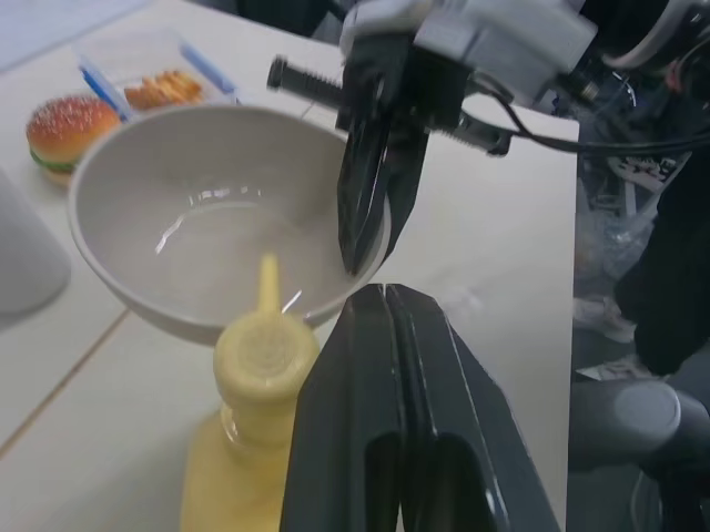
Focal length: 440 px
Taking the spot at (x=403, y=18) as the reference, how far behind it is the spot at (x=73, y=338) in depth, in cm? 18.0cm
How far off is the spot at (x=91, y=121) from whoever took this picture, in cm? 38.5cm
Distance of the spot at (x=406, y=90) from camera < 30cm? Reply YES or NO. YES
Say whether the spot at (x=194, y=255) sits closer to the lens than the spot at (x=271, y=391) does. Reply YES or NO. NO
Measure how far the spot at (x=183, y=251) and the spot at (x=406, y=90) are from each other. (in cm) 12.1cm
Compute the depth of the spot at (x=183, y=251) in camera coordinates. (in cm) 20.1cm
